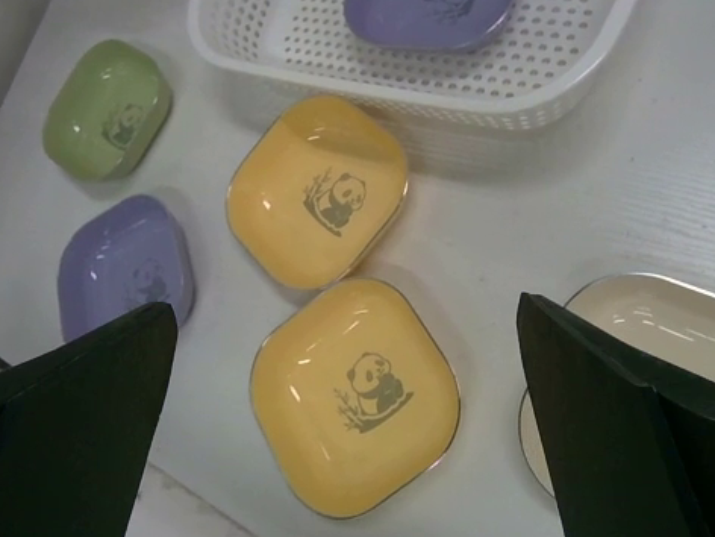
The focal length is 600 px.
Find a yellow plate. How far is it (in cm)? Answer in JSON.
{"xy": [352, 387], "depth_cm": 44.1}
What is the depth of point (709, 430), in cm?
6.8
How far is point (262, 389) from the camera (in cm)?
44.2
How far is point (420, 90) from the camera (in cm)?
48.2
